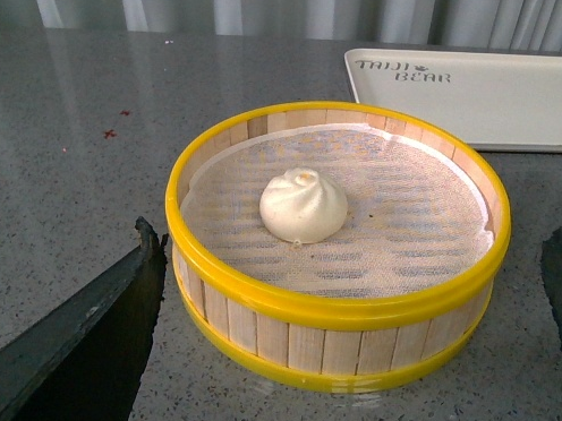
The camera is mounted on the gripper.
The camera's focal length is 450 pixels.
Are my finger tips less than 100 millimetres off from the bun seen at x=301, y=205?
no

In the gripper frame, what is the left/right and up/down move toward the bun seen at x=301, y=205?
0.5 inches left, 3.9 inches down

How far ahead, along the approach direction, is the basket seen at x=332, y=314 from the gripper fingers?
2.6 inches

